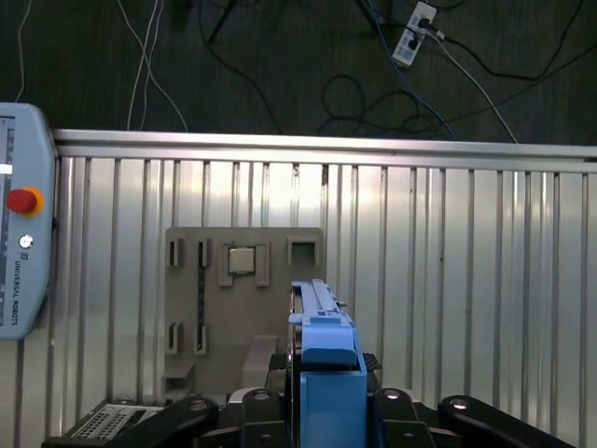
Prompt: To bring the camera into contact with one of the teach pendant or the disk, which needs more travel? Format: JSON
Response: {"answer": "the teach pendant"}

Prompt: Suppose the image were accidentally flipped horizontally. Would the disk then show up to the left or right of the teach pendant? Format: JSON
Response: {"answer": "left"}

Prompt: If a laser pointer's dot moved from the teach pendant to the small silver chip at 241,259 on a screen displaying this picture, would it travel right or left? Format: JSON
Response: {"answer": "right"}

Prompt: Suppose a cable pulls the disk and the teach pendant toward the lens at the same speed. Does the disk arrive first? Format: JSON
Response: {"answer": "yes"}

